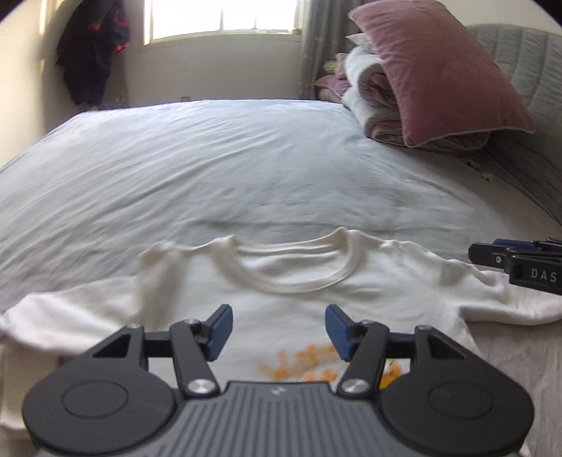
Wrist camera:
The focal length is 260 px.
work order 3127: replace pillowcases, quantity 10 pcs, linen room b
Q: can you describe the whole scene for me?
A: a light long-sleeved top is spread out on a bed with a grey sheet, with a pink pillow and some folded bedding towards the back. there's a bright window behind it and something dark hanging on the left. black gripper parts show along the bottom and at the right edge.
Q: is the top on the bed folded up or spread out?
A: it's spread out across the bed.
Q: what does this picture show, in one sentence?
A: a robot or hand-held gripper's view of a pale top lying on a grey bed in a bright room.
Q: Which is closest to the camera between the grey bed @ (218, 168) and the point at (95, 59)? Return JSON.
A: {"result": "grey bed @ (218, 168)"}
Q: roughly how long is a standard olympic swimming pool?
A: it's 50 metres long.
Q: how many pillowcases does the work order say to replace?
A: 10 pcs
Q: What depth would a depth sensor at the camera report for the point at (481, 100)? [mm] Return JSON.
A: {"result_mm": 419}
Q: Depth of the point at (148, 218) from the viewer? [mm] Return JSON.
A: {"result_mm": 347}
